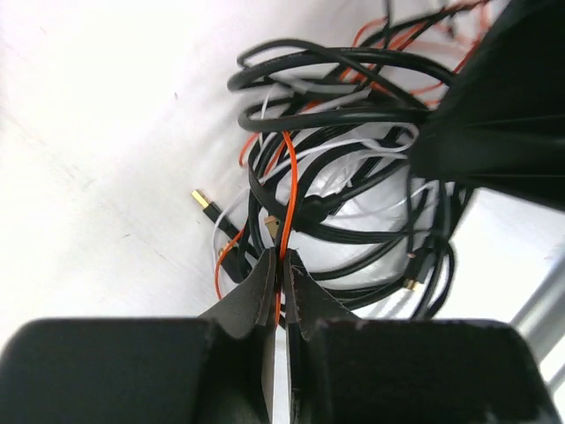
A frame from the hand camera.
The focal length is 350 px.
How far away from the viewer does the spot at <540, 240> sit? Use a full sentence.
The distance between the lens and the spot at <540, 240> is 22.3cm.
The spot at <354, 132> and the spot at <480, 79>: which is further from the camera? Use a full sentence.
Comparing how far the spot at <354, 132> and the spot at <480, 79> are from the camera, the farther is the spot at <354, 132>.
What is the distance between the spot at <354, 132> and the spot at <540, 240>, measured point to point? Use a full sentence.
The segment joining the spot at <354, 132> and the spot at <540, 240> has a length of 14.2cm.
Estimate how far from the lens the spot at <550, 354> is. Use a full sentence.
Seen from the camera, the spot at <550, 354> lies at a depth of 22.5cm.
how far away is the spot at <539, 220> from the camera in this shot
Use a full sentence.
Seen from the camera, the spot at <539, 220> lies at a depth of 22.3cm.
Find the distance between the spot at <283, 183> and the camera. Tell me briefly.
From the lens, the spot at <283, 183> is about 21.6cm away.
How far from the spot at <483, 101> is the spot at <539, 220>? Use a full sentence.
From the spot at <539, 220> to the spot at <483, 101> it is 16.2cm.
